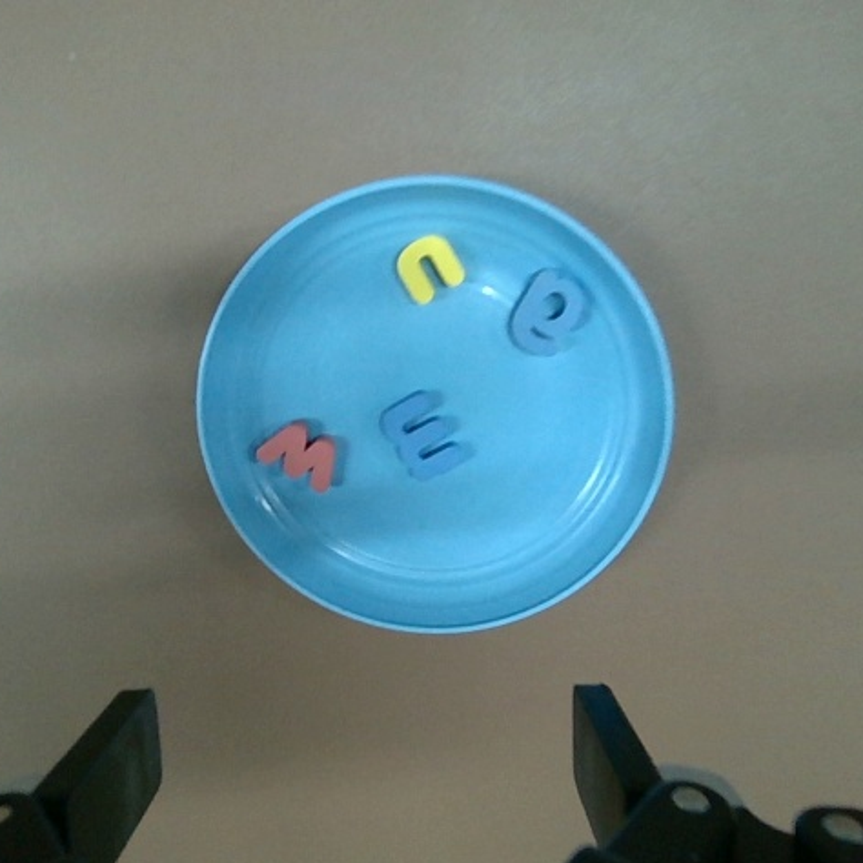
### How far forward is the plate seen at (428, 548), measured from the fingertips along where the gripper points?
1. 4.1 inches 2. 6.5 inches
2

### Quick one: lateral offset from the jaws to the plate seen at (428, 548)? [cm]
1.9 centimetres to the right

